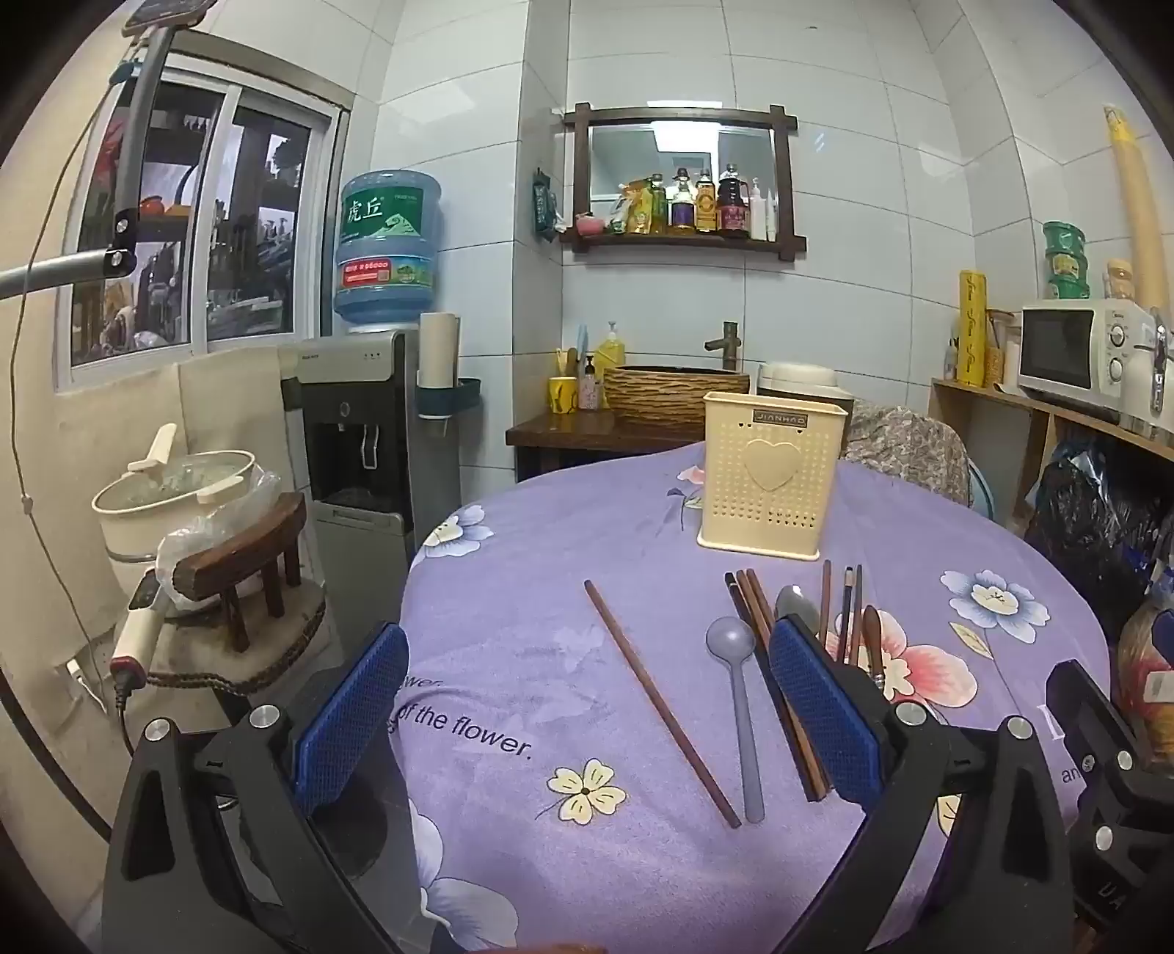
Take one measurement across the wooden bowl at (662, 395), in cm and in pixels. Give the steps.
Actual size: about 13.9 cm
Edge pixels: (673, 426), (678, 366)
Size in the image = sqrt((678 - 673)^2 + (426 - 366)^2) = 60 px
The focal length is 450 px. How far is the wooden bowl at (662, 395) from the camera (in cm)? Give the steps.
Distance = focal length * actual size / size in the image = 450 * 13.9 / 60 = 104.2 cm
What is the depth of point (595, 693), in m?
0.259
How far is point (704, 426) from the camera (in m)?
1.019
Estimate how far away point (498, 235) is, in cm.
98.5
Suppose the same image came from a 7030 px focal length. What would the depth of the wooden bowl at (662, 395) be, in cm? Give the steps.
Distance = focal length * actual size / size in the image = 7030 * 13.9 / 60 = 1628.6 cm
